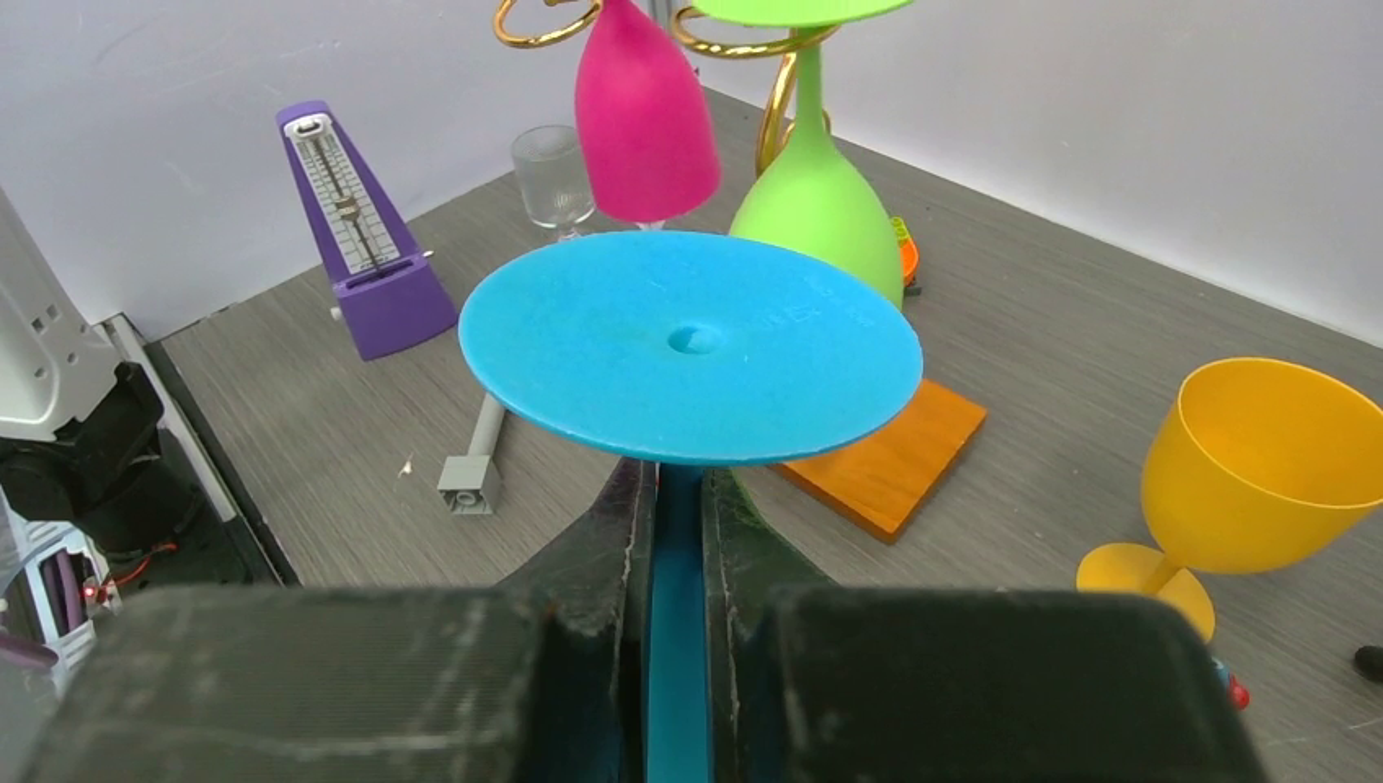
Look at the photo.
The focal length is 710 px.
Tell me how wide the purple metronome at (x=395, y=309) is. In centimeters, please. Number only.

6.9

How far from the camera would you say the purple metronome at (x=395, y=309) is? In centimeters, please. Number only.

61.1

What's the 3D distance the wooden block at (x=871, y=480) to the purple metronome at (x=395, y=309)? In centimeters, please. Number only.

42.4

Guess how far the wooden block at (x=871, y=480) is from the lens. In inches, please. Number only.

18.7

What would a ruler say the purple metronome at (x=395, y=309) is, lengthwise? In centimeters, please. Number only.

20.9

